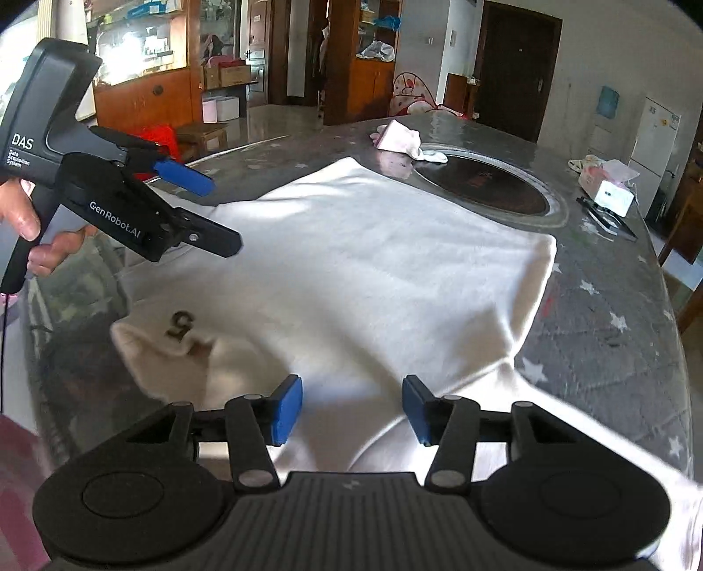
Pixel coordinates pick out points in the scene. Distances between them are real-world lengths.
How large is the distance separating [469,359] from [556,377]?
0.073 meters

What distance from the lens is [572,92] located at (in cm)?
264.9

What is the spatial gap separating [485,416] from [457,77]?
4179 mm

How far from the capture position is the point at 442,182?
1.394 ft

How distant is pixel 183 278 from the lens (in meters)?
0.222

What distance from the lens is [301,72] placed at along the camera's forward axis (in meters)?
3.714

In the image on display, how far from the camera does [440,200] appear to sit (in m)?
0.344

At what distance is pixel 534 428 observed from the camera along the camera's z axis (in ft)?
0.239

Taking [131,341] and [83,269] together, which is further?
[83,269]

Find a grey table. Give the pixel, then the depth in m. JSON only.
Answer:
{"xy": [615, 343], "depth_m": 0.214}

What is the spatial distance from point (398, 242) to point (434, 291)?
0.214 feet

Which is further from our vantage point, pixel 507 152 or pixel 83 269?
pixel 507 152

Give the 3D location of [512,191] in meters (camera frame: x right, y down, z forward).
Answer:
(0.251, -0.174, 0.441)

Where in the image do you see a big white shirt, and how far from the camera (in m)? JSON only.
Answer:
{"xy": [374, 264], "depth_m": 0.250}

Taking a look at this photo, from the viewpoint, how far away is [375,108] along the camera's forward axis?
10.680 feet

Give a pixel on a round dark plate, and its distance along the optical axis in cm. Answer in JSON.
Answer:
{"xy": [483, 185], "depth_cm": 44.4}

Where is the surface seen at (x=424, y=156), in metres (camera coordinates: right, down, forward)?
(0.120, -0.241, 0.487)

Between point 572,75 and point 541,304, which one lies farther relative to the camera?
point 572,75

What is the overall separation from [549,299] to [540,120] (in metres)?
4.371

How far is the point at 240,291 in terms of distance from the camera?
0.216 metres
